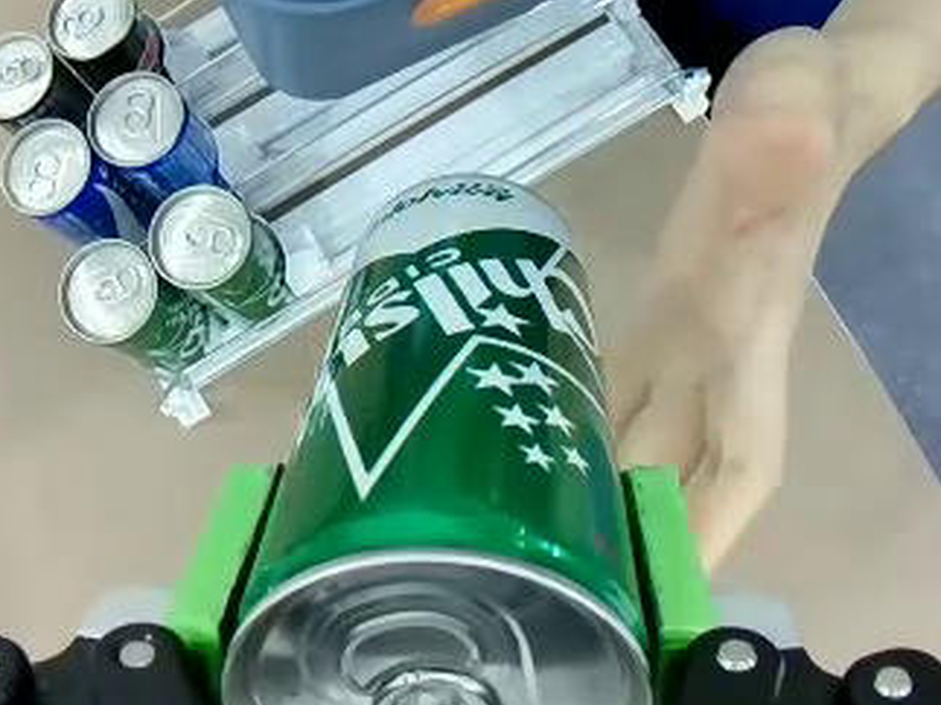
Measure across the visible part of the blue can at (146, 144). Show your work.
Real size ≈ 5.3 cm
Edge pixels: (108, 163), (199, 118)
Size in pixels = √((199 − 108)² + (163 − 118)²) = 102 px
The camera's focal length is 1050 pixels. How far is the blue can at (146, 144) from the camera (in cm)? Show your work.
Distance = focal length × real size / size in pixels = 1050 × 5.3 / 102 = 54.6 cm
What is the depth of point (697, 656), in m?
0.102
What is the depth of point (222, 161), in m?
0.654
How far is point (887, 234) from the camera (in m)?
1.517
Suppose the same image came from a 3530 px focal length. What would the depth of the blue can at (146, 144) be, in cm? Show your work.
Distance = focal length × real size / size in pixels = 3530 × 5.3 / 102 = 183.4 cm
